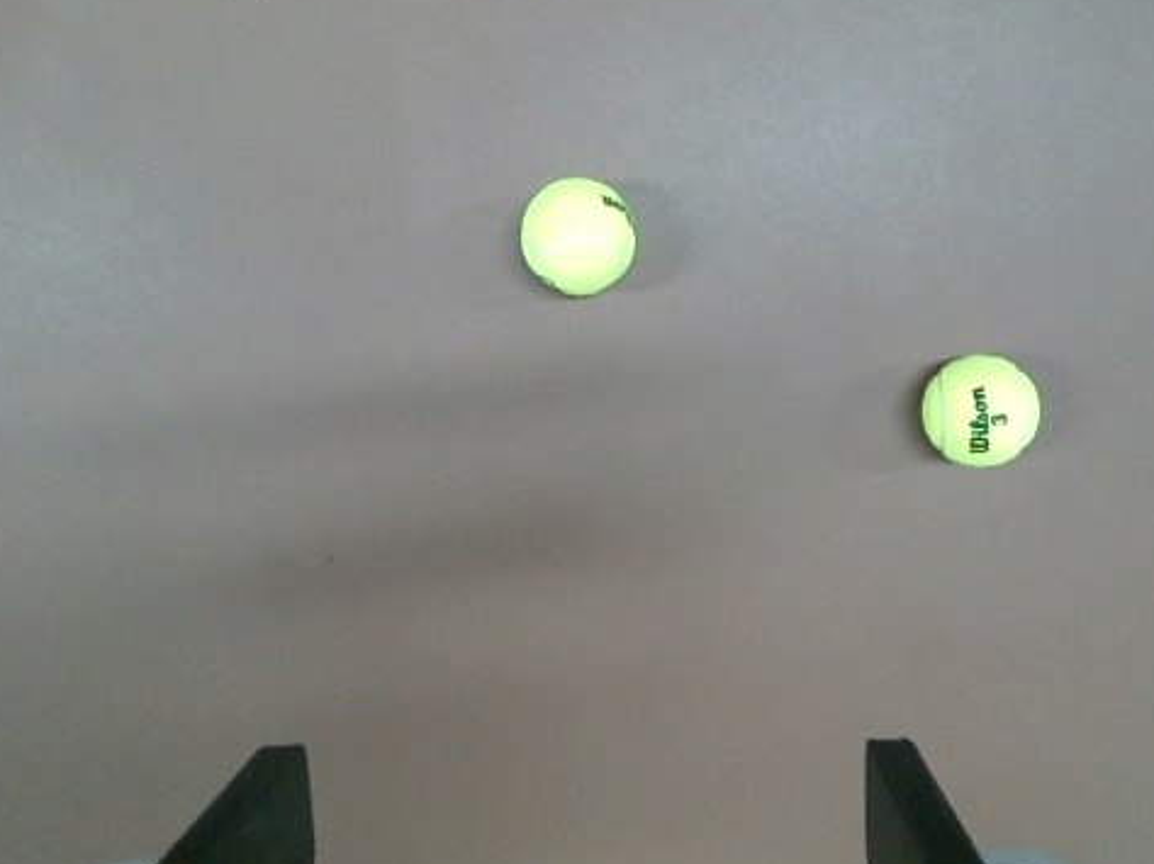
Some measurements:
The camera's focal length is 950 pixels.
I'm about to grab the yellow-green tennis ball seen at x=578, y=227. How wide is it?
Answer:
approx. 64 mm
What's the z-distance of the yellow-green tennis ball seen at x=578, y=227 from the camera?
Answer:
approx. 531 mm
